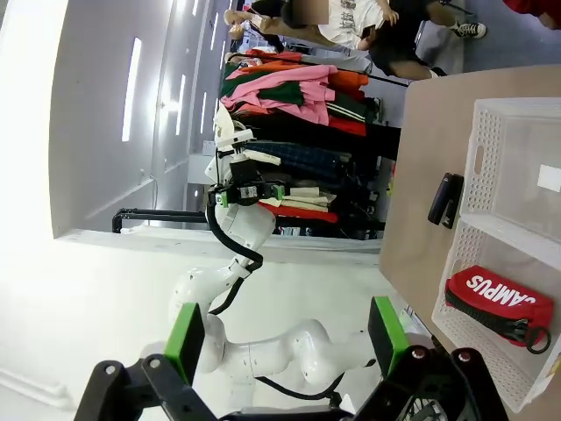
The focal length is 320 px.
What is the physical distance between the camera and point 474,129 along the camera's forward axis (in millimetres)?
472

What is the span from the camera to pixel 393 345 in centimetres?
10.1

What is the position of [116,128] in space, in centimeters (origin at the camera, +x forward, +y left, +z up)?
(246.0, 145.1, 76.0)

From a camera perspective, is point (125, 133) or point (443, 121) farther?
point (125, 133)

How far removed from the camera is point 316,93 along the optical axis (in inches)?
62.59

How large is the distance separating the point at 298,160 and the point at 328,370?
4.135 ft

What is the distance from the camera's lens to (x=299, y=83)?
1.597 m

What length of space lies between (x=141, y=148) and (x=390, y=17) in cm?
265.8

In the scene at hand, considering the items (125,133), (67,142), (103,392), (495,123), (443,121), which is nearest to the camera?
(103,392)

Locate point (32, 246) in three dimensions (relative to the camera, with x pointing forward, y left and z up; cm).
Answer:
(157.0, 157.6, -19.9)

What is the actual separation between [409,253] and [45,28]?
88.50 inches

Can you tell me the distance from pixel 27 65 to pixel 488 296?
234.3 centimetres

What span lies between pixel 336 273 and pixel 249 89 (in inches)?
47.79

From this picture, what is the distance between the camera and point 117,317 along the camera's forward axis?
68.09 inches

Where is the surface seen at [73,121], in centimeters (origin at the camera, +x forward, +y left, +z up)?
(181.0, 144.8, 65.1)

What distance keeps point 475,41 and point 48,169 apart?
2.699 metres

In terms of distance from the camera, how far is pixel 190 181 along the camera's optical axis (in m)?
5.120

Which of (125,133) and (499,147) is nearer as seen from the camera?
(499,147)

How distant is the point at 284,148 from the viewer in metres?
1.801

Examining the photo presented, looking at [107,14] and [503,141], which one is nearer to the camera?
[503,141]

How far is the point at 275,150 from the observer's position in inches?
70.68

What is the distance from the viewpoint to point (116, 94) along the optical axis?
2348 mm

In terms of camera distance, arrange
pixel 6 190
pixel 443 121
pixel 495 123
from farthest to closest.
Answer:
pixel 6 190
pixel 443 121
pixel 495 123
